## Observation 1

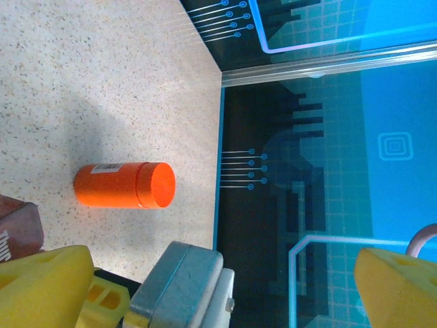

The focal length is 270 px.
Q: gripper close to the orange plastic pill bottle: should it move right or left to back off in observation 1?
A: right
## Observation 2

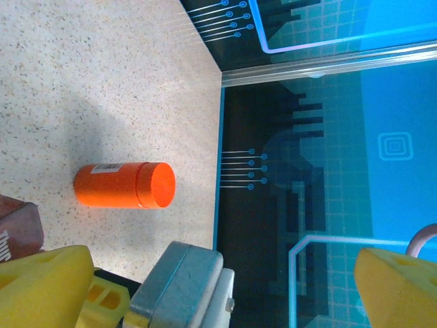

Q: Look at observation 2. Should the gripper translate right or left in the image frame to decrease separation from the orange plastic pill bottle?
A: left
